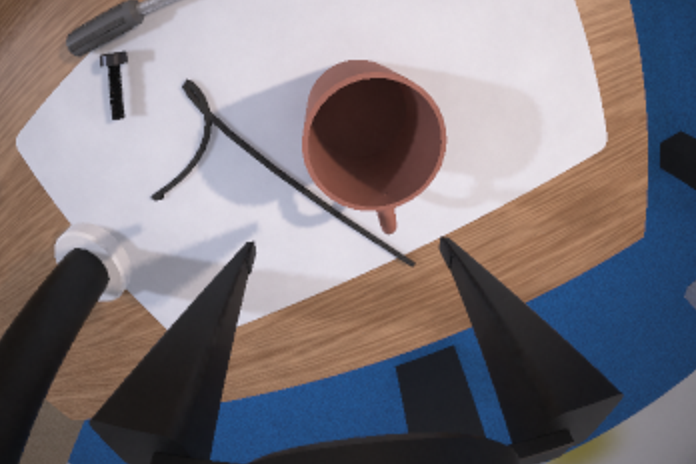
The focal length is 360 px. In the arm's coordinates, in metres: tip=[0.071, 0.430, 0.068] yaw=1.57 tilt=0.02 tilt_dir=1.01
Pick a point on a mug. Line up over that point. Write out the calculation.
Mug: at (373, 139)
Going straight down, the gripper lands at: (337, 161)
Offset right in the image: about 0.028 m
Offset up in the image: about 0.020 m
Image right, in the arm's axes = (cos(yaw), sin(yaw)) = (cos(1.57), sin(1.57)) = (0.001, 1.000)
Image up, in the arm's axes = (-sin(yaw), cos(yaw)) = (-1.000, 0.001)
Move = offset right * image right + offset up * image up = 0.028 * (0.001, 1.000) + 0.020 * (-1.000, 0.001) = (-0.020, 0.028) m
Target = tip + move = (0.071, 0.430) + (-0.020, 0.028) = (0.051, 0.458) m
Distance to move = sqrt((-0.020)^2 + 0.028^2) = 0.034 m
Lined up already (within 0.02 m)? 0.034 >= 0.02, so no
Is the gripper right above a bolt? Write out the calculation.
Bolt: at (115, 81)
Going straight down, the gripper lands at: (337, 161)
Offset right in the image: about -0.170 m
Offset up in the image: about 0.083 m
Image right, in the arm's axes = (cos(yaw), sin(yaw)) = (cos(1.57), sin(1.57)) = (0.001, 1.000)
Image up, in the arm's axes = (-sin(yaw), cos(yaw)) = (-1.000, 0.001)
Move = offset right * image right + offset up * image up = -0.170 * (0.001, 1.000) + 0.083 * (-1.000, 0.001) = (-0.083, -0.170) m
Target = tip + move = (0.071, 0.430) + (-0.083, -0.170) = (-0.012, 0.260) m
Distance to move = sqrt((-0.083)^2 + (-0.170)^2) = 0.189 m
Lined up (within 0.02 m)? 0.189 >= 0.02, so no
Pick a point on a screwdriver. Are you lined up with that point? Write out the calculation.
Screwdriver: at (127, 17)
Going straight down, the gripper lands at: (337, 161)
Offset right in the image: about -0.148 m
Offset up in the image: about 0.129 m
Image right, in the arm's axes = (cos(yaw), sin(yaw)) = (cos(1.57), sin(1.57)) = (0.001, 1.000)
Image up, in the arm's axes = (-sin(yaw), cos(yaw)) = (-1.000, 0.001)
Move = offset right * image right + offset up * image up = -0.148 * (0.001, 1.000) + 0.129 * (-1.000, 0.001) = (-0.129, -0.148) m
Target = tip + move = (0.071, 0.430) + (-0.129, -0.148) = (-0.058, 0.282) m
Distance to move = sqrt((-0.129)^2 + (-0.148)^2) = 0.196 m
Lined up (within 0.02 m)? 0.196 >= 0.02, so no
